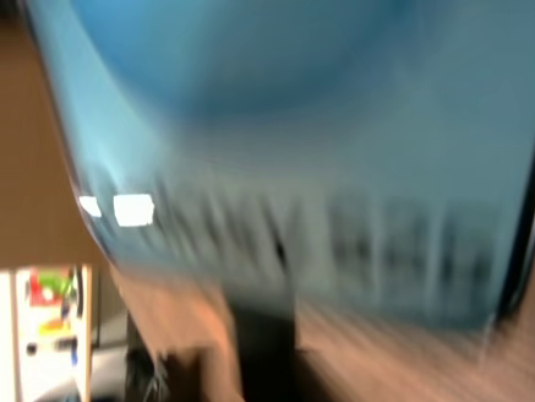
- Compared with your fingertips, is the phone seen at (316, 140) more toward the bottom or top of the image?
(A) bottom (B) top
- B
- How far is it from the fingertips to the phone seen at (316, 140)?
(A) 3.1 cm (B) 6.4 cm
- B
